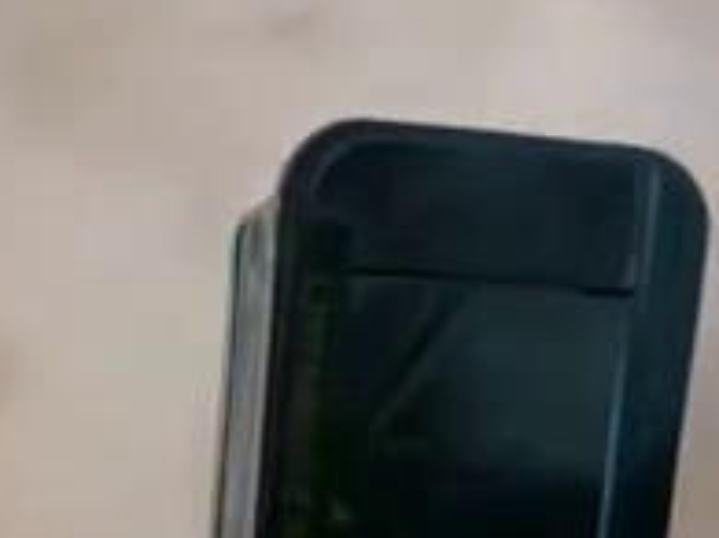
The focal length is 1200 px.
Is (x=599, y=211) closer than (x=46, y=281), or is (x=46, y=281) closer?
(x=599, y=211)

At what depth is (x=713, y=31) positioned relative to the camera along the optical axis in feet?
0.831

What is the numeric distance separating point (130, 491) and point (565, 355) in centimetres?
21.4

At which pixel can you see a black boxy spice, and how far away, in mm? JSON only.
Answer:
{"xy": [477, 491], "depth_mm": 81}

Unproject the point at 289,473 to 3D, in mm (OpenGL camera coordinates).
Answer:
(-5, -14, -81)

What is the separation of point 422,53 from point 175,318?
0.082 metres

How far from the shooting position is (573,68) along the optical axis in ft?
0.853

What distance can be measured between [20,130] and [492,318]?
232 mm

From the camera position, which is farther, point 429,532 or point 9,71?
point 9,71

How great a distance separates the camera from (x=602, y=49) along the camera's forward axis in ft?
0.849

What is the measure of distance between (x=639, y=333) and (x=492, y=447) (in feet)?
0.042

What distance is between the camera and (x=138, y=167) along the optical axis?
0.931 feet

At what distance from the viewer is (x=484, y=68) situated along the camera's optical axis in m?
0.265

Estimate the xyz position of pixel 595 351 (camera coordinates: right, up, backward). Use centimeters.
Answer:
(1.6, -0.6, -8.2)

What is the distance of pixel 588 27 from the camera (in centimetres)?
26.0

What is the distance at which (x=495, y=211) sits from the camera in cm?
8.3

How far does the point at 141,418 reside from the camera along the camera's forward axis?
0.918 ft
